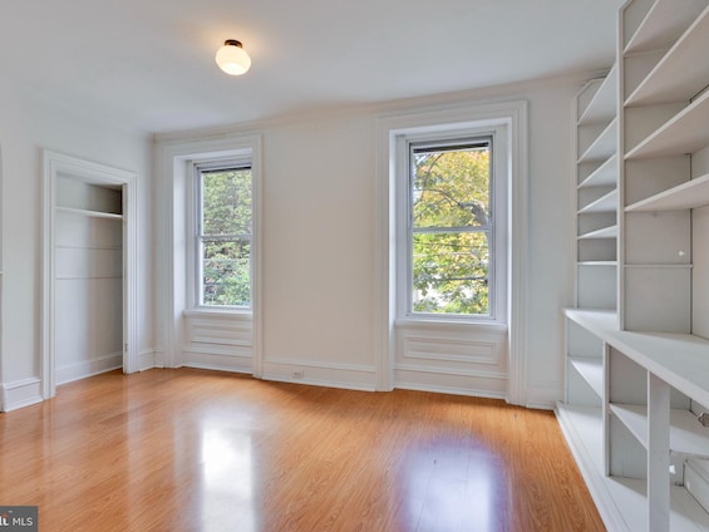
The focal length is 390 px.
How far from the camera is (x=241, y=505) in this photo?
1.86m

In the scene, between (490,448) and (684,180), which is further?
(490,448)

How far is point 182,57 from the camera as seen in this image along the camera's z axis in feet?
8.93

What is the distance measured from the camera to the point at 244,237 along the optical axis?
14.3 ft

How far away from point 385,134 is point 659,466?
2966 mm

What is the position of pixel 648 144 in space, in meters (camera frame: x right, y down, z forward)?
(1.28, -0.53, 1.70)

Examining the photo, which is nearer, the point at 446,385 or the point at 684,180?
the point at 684,180

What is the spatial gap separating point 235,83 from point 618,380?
3284mm

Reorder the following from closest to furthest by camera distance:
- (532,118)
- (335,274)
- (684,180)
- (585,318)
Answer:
(684,180)
(585,318)
(532,118)
(335,274)

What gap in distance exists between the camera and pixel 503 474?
7.03 ft

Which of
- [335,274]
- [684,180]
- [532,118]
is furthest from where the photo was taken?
[335,274]

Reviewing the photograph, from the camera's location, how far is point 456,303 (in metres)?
3.63

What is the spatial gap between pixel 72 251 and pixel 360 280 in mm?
2938

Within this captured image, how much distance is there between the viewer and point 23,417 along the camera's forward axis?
2.92 metres

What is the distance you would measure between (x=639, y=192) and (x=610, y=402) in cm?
104

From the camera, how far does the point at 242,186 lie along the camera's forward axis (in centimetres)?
441

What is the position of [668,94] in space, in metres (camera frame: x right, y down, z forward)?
(1.42, -0.78, 1.77)

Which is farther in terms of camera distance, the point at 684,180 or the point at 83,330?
the point at 83,330

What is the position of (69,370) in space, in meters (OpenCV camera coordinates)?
(-2.83, 1.04, 3.84)

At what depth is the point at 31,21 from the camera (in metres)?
2.33

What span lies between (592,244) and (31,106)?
15.3ft

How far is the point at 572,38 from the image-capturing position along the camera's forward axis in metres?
2.53

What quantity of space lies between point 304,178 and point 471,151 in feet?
5.26
